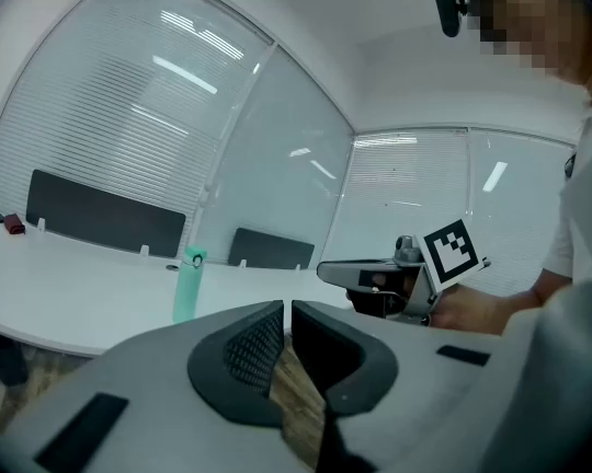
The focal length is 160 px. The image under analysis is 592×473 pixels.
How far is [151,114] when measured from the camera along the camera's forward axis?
19.21 inches

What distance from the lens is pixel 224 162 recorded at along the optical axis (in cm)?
82.1

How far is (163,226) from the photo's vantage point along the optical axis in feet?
2.145

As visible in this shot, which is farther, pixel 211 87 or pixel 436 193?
pixel 436 193

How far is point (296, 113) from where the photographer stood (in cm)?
106.4

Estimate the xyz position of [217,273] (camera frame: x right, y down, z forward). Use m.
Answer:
(-0.409, 0.199, 0.815)

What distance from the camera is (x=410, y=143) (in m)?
1.268

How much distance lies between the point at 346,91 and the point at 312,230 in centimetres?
159.1

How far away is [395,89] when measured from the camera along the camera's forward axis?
4.389 ft

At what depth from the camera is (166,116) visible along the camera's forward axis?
1.767 feet

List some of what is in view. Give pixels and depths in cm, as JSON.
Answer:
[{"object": "cup", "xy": [189, 286], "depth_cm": 37.2}]

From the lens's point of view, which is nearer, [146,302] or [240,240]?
[146,302]

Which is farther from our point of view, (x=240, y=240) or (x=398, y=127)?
(x=398, y=127)

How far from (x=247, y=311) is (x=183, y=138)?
92.1cm

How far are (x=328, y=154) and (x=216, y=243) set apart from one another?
1234 mm

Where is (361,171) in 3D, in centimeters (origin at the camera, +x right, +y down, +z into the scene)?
(68.6, -66.9, 158.7)

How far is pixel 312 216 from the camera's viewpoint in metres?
1.466

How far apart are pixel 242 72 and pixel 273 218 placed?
3.278 ft
